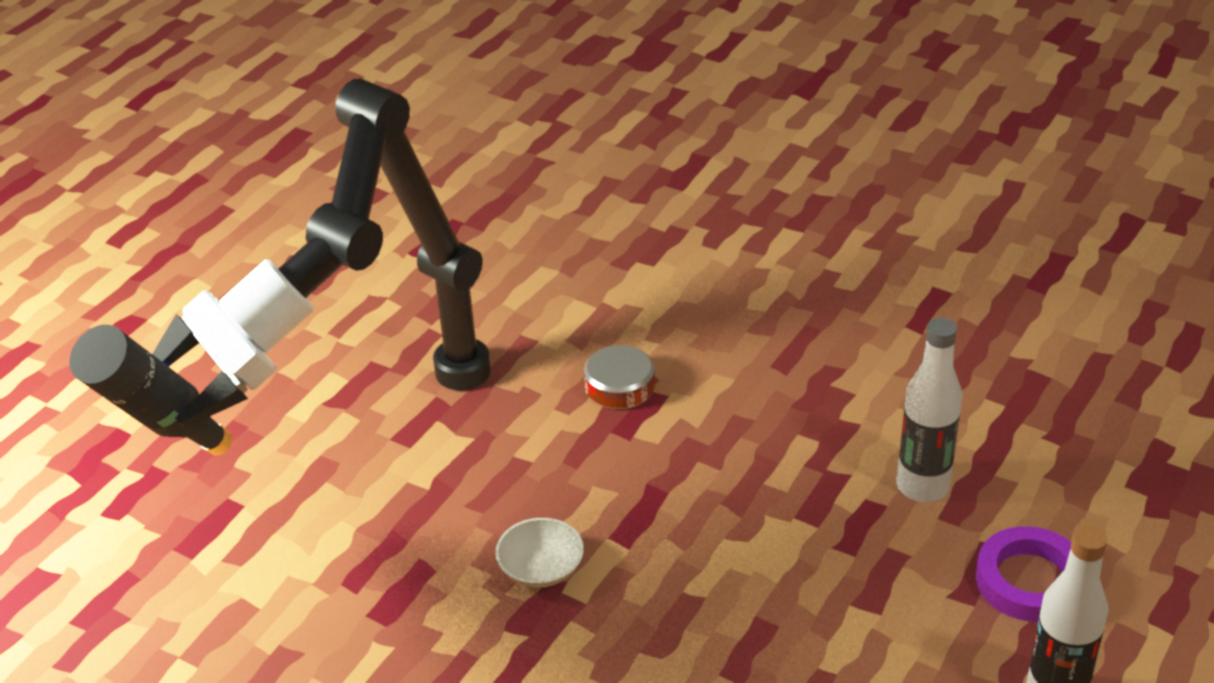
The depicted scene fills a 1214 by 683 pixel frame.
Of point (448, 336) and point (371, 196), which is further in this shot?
point (448, 336)

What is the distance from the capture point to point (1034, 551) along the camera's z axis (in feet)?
6.03

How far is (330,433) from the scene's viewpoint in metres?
2.03

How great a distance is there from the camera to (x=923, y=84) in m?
2.56

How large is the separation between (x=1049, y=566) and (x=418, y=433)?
736 millimetres

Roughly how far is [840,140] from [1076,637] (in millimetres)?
1036

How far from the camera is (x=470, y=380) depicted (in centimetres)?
206.5

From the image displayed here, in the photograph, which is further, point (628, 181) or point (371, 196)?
point (628, 181)

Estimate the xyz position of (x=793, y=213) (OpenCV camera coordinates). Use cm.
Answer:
(25.4, -17.4, 232.8)

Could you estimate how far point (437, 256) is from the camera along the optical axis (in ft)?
6.38

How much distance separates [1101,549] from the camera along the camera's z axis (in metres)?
1.54

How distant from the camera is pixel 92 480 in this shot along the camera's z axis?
1.98m

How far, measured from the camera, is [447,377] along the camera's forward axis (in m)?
2.06

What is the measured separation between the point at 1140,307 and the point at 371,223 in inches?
40.28

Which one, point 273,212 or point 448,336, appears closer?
point 448,336

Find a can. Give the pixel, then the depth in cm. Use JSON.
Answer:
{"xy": [619, 377], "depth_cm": 203.4}

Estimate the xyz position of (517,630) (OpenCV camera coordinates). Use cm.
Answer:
(-9.4, 30.3, 178.9)

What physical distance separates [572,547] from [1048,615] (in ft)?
1.70
